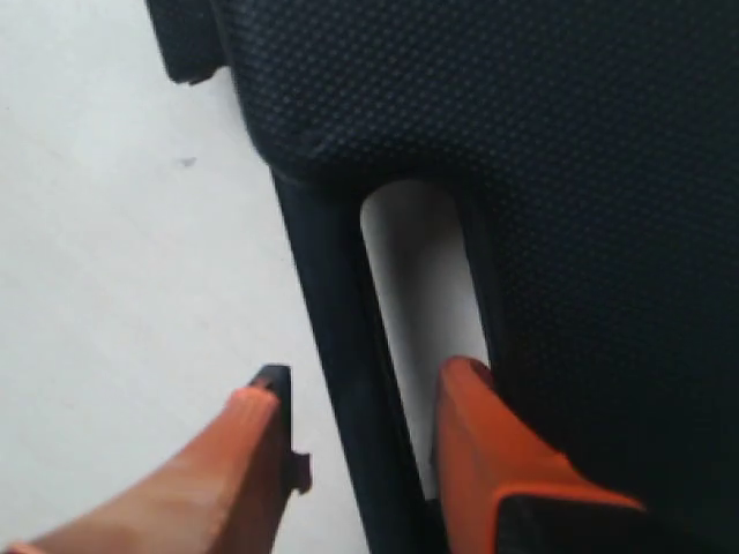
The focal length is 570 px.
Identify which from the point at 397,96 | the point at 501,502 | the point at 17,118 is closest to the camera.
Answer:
the point at 501,502

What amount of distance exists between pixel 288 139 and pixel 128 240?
0.268 feet

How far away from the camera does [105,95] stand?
0.15 metres

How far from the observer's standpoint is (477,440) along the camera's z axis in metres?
0.09

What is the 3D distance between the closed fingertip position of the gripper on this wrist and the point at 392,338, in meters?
0.04

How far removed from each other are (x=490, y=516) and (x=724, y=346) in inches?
2.66

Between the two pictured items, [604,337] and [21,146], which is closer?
[604,337]

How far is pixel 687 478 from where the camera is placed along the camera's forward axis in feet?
0.41

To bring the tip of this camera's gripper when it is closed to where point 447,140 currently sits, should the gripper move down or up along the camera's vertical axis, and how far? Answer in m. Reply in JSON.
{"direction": "up", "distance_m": 0.053}

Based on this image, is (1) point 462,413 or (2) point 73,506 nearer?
(1) point 462,413

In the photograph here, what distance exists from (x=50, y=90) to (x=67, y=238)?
0.132ft

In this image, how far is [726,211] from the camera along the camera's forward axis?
0.355 feet

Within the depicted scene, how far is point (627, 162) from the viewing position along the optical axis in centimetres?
10.6

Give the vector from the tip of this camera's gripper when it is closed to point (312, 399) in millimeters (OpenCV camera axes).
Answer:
(-16, 11, 48)

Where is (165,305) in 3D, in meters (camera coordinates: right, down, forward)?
(-0.058, 0.015, 0.165)

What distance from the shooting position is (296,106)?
101mm

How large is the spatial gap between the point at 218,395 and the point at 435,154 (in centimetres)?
10.6

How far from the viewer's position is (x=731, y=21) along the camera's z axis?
0.10 meters

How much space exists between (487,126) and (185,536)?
0.08 meters

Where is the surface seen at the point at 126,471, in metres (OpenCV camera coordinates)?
(-0.075, 0.068, 0.179)

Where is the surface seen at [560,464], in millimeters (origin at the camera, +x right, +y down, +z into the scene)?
(27, 30, 81)

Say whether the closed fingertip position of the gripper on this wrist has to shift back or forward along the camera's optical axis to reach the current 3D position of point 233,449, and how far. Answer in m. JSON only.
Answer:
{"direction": "back", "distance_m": 0.038}

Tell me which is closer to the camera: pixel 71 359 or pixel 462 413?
pixel 462 413

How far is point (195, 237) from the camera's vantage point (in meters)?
0.16

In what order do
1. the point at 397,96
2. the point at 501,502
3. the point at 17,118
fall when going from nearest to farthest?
the point at 501,502 → the point at 397,96 → the point at 17,118

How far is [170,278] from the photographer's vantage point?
0.16m

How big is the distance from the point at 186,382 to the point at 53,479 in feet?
0.19
